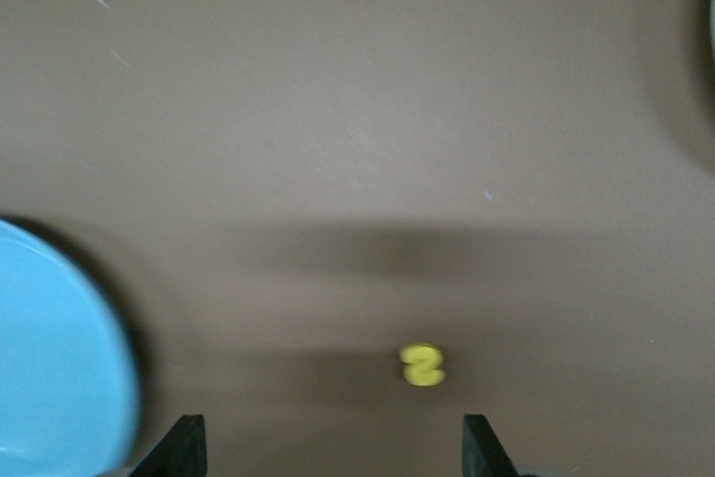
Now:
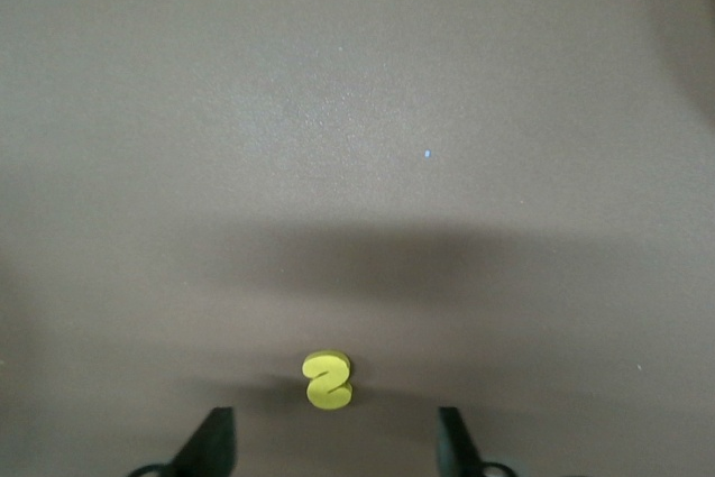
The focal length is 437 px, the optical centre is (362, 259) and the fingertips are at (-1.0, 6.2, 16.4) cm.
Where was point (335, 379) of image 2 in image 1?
[431, 364]
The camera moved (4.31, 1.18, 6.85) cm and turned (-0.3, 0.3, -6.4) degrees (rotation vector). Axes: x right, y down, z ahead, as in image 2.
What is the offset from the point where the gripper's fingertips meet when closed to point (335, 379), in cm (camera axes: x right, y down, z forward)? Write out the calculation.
Same point in image 1: (431, 364)
Lens distortion: small
Without the rotation = (431, 364) rotated by (0.3, -0.3, 6.4) degrees = (417, 368)
Shift in x = 417 - 335 = 82 px
Pixels from centre = 417 - 362 = 55 px
Depth = (focal length · move right - pixels from centre · move ahead) / shift = (437 · 4.31 - 55 · 6.85) / 82 = (1883.47 - 376.75) / 82 = 1506.72 / 82 = 18.4 cm
Right of the camera = (x - centre x) · depth / focal length = (335 - 362) · 18.4 / 437 = -1.1 cm
Down from the camera = (y - centre y) · depth / focal length = (379 - 259) · 18.4 / 437 = 5.1 cm
Offset = (right, down, depth) - fingertips = (-1.1, 5.1, 18.4) - (-1.0, 6.2, 16.4) = (-0.1, -1.1, 2.0) cm
Would closing now pinch that exact spot? no
